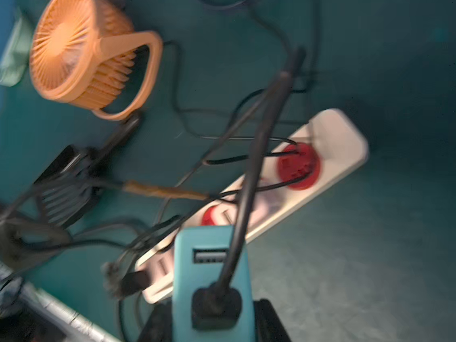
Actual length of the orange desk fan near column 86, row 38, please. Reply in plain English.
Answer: The longest side of the orange desk fan near column 86, row 38 is approximately 17.7 cm.
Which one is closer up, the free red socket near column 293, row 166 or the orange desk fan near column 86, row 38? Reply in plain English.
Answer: Of the orange desk fan near column 86, row 38 and the free red socket near column 293, row 166, the one nearer the lens is the free red socket.
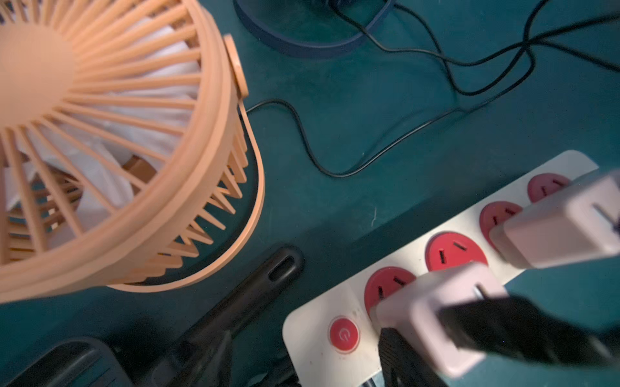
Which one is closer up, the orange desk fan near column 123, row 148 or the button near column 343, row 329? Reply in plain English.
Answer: Of the button near column 343, row 329 and the orange desk fan near column 123, row 148, the one nearer the lens is the orange desk fan.
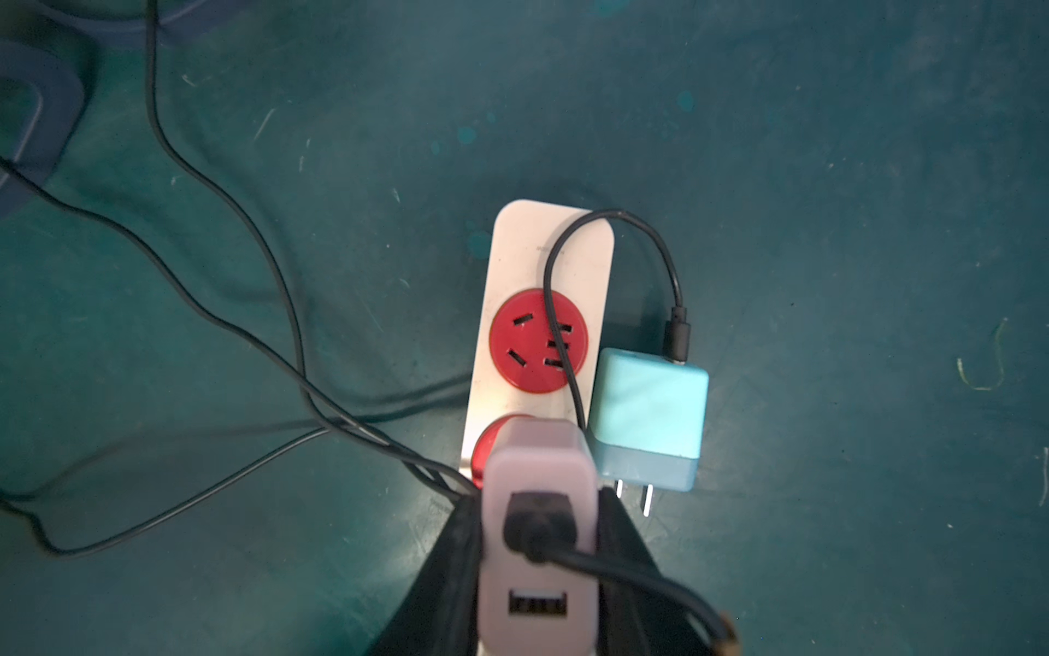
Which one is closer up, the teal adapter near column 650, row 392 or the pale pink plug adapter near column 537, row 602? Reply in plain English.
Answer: Of the pale pink plug adapter near column 537, row 602 and the teal adapter near column 650, row 392, the one nearer the lens is the pale pink plug adapter.
